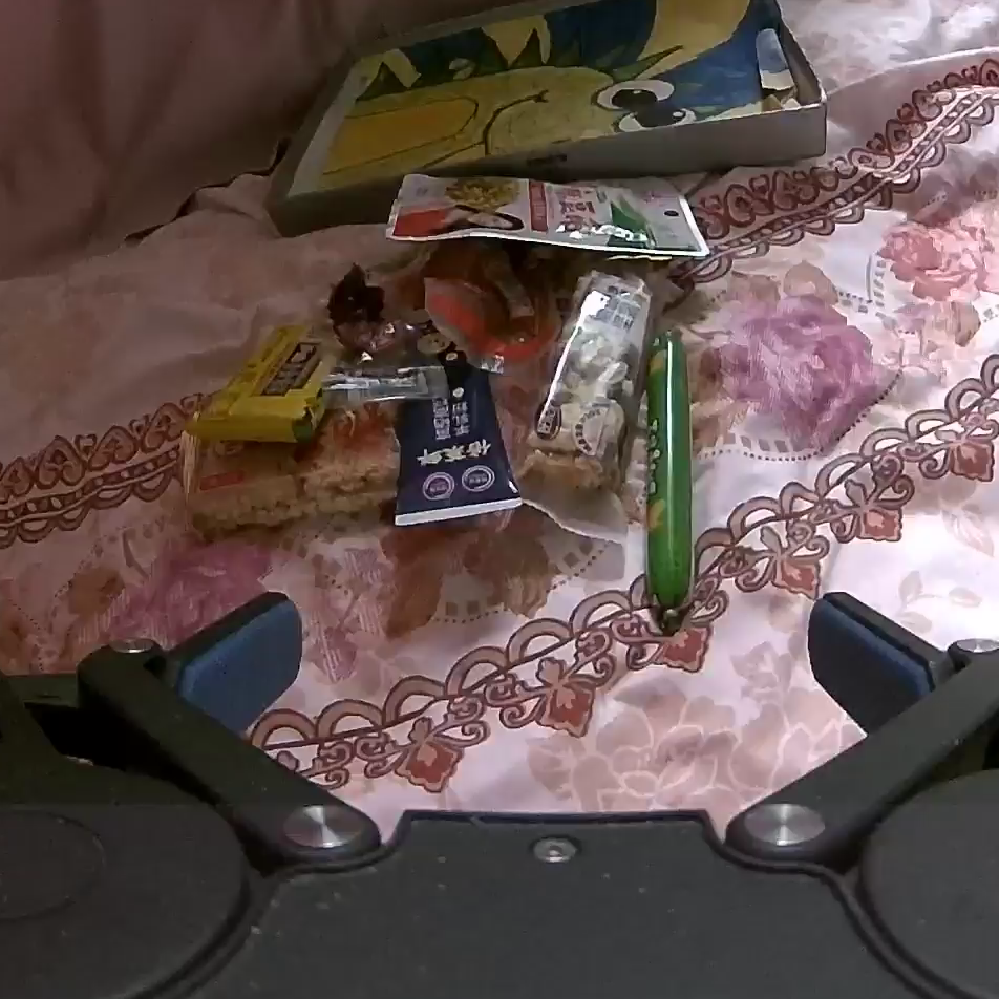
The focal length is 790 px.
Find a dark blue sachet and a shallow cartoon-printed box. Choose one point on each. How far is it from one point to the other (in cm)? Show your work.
Dark blue sachet: pixel (452, 460), depth ≈ 30.0 cm
Shallow cartoon-printed box: pixel (547, 92), depth ≈ 55.1 cm
Offset in the image plane ≈ 25.7 cm
Depth offset = 55.1 - 30.0 = 25.1 cm
Total distance = √(offset in the image plane² + depth offset²) = √(25.7² + 25.1²) = 35.9 cm
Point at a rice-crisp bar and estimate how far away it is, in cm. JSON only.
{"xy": [295, 486], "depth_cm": 31.1}
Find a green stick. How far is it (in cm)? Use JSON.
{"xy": [667, 475], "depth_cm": 30.9}
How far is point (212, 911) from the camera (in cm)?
4.4
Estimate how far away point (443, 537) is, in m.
0.31
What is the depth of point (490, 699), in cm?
25.8
